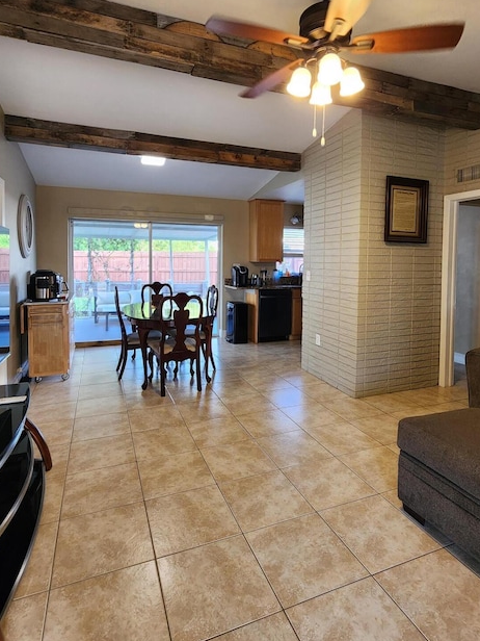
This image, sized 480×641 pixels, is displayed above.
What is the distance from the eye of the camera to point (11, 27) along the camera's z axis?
6.40 ft

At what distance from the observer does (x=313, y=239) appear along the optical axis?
4146 millimetres

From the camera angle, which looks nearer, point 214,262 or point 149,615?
point 149,615

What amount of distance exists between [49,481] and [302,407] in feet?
6.62

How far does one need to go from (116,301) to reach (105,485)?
2.25 m

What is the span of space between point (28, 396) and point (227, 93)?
2.90m

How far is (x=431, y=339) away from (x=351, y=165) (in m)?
1.98

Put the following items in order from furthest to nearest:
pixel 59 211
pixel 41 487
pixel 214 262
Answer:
pixel 214 262 → pixel 59 211 → pixel 41 487

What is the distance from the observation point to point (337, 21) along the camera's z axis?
5.04 ft

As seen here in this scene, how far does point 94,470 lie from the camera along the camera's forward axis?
2447 millimetres

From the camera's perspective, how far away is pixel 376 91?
2.68 metres

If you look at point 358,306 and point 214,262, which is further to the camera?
point 214,262

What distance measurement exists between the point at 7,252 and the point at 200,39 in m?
2.04

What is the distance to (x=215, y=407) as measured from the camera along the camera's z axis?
3417 millimetres

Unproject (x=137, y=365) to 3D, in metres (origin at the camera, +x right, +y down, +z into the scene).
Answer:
(-1.29, 0.54, 4.76)

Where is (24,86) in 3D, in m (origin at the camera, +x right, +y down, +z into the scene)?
(-1.89, -2.05, 2.98)

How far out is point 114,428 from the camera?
302 centimetres

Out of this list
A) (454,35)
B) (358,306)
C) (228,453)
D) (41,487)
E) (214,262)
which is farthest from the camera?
(214,262)

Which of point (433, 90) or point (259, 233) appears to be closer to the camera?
point (433, 90)

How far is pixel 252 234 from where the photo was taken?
20.2ft

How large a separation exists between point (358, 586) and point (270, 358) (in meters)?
3.52

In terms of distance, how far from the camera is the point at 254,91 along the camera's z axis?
7.00 feet

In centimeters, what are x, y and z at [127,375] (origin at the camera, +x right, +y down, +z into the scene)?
(-130, 60, 437)
